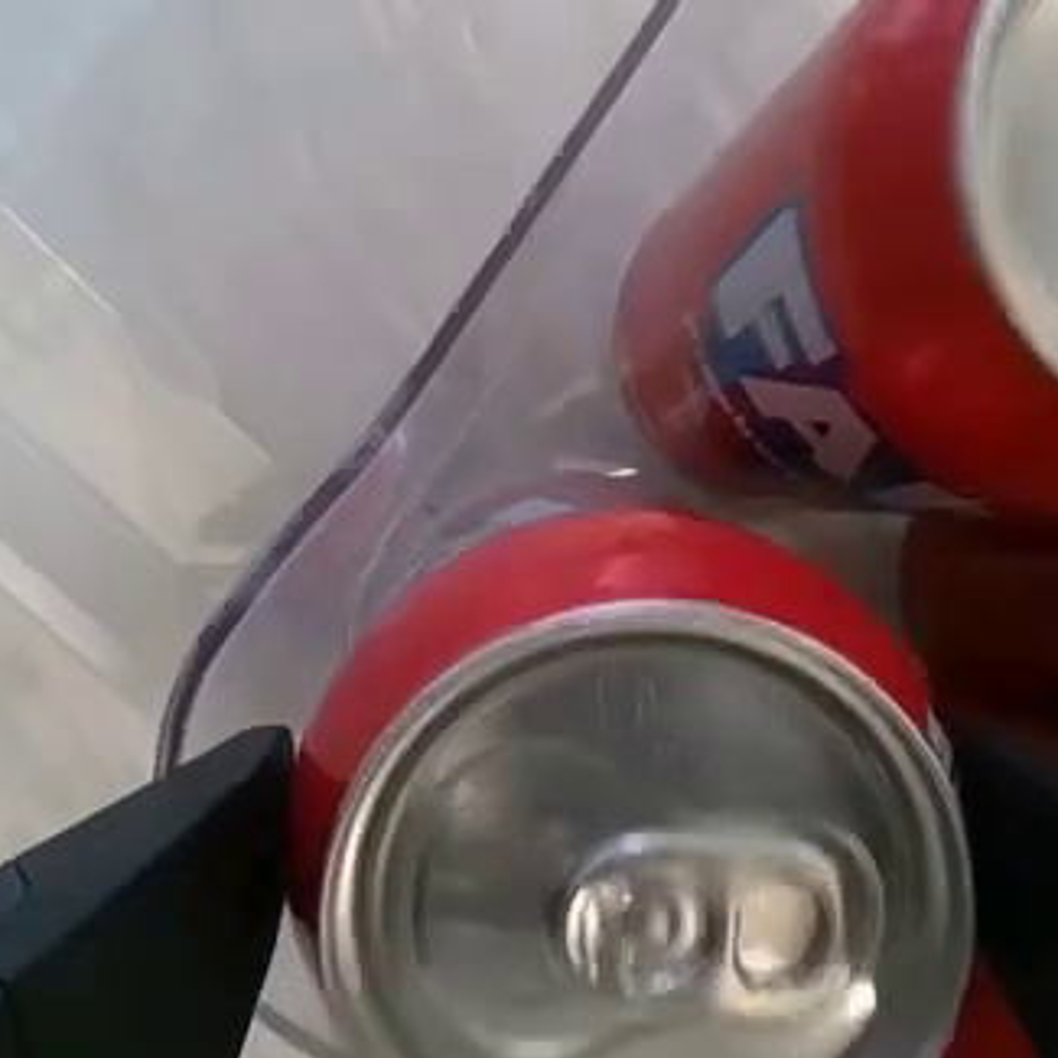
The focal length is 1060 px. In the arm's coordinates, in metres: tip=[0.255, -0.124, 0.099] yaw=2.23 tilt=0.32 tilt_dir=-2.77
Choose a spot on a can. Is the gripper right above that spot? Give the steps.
Can: pixel (629, 890)
Where the gripper would land: (631, 767)
Error right in the image ≈ -0.005 m
Error up in the image ≈ -0.004 m
Image right, in the arm's axes = (cos(yaw), sin(yaw)) = (cos(2.23), sin(2.23)) = (-0.612, 0.790)
Image up, in the arm's axes = (-sin(yaw), cos(yaw)) = (-0.790, -0.612)
Move = error right × image right + error up × image up = -0.005 × (-0.612, 0.790) + (-0.004) × (-0.790, -0.612) = (0.006, -0.002) m
New position = tip + move = (0.255, -0.124) + (0.006, -0.002) = (0.261, -0.126) m
Distance to move = √(0.006² + (-0.002)²) = 0.006 m
Lined up (within 0.02 m)? 0.006 < 0.02, so yes
